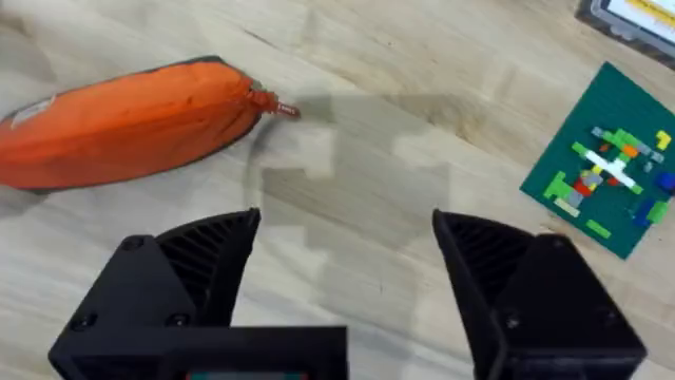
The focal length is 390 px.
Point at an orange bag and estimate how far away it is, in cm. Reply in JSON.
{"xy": [132, 126], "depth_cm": 28.0}
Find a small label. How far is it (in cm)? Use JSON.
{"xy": [34, 110], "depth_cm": 29.1}
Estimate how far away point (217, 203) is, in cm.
38.6
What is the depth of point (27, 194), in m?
0.365
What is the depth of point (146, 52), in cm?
35.6
